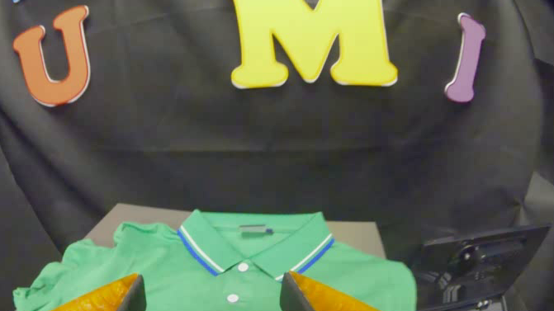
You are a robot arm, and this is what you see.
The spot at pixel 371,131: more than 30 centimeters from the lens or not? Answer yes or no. yes
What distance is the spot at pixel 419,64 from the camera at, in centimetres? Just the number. 52.8
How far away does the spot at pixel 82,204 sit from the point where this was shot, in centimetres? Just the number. 67.6
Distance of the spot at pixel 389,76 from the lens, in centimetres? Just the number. 53.6
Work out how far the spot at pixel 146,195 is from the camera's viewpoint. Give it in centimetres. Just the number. 66.8
